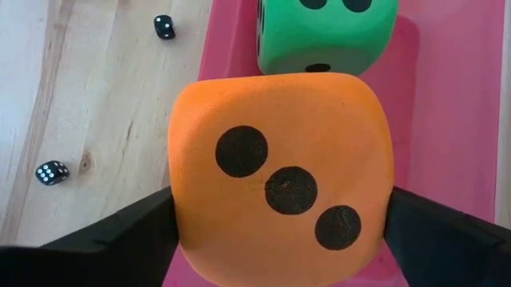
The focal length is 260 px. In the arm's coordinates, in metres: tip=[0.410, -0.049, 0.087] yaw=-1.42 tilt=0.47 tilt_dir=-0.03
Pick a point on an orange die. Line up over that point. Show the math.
Orange die: at (279, 175)
Going straight down, the gripper lands at: (281, 190)
Gap right in the image ≈ -0.004 m
Gap up in the image ≈ 0.006 m
Image right, in the arm's axes = (cos(yaw), sin(yaw)) = (cos(-1.42), sin(-1.42)) = (0.150, -0.989)
Image up, in the arm's axes = (-sin(yaw), cos(yaw)) = (0.989, 0.150)
Move = gap right × image right + gap up × image up = -0.004 × (0.150, -0.989) + 0.006 × (0.989, 0.150) = (0.005, 0.005) m
Goal = tip + move = (0.410, -0.049) + (0.005, 0.005) = (0.415, -0.044) m
Length of the move = √(0.005² + 0.005²) = 0.007 m
Lined up before the move (within 0.02 m)? 0.007 < 0.02, so yes
